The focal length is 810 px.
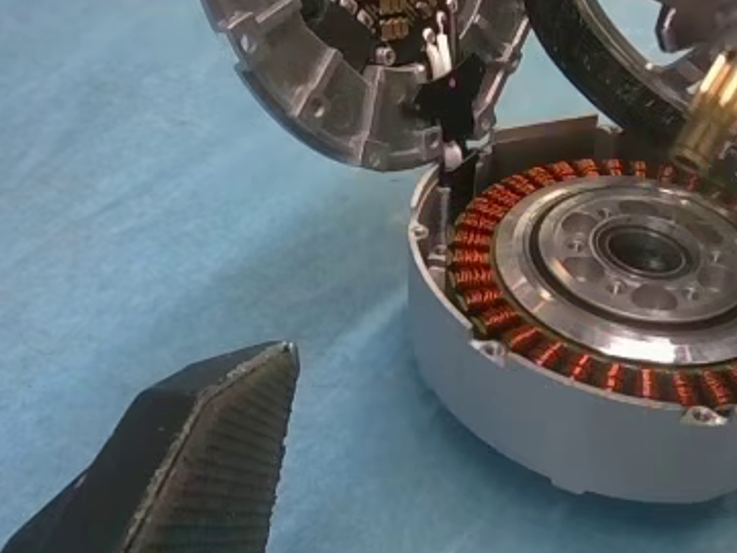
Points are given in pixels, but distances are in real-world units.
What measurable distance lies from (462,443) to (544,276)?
3.6 cm

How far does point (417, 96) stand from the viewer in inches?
6.41

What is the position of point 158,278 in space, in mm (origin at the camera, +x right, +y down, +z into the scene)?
(-48, 1, 195)

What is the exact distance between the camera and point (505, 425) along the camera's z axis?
135mm

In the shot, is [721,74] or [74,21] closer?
[721,74]

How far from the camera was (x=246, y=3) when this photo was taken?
0.13 metres

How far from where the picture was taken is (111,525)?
6.8cm

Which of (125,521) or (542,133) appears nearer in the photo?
(125,521)

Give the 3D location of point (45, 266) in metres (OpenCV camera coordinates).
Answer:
(-0.075, -0.002, 0.201)

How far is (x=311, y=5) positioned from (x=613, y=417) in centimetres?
8.8

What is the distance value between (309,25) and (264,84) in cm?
1.6

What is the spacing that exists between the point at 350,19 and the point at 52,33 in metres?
0.19

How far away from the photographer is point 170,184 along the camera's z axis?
0.735 ft

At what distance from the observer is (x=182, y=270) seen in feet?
0.65

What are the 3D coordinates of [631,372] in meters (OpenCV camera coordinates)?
(0.043, 0.016, 0.129)

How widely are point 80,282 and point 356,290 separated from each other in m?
0.06

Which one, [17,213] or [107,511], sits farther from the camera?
[17,213]

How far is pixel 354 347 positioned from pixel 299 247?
3.7 cm

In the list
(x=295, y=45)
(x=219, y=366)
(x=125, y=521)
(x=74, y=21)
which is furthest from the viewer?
(x=74, y=21)

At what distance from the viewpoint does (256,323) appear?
182mm

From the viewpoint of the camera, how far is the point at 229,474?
8.4 cm

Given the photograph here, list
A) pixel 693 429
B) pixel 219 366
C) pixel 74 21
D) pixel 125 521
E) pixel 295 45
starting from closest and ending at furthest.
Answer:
pixel 125 521 → pixel 219 366 → pixel 693 429 → pixel 295 45 → pixel 74 21

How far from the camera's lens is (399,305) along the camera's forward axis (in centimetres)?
18.6
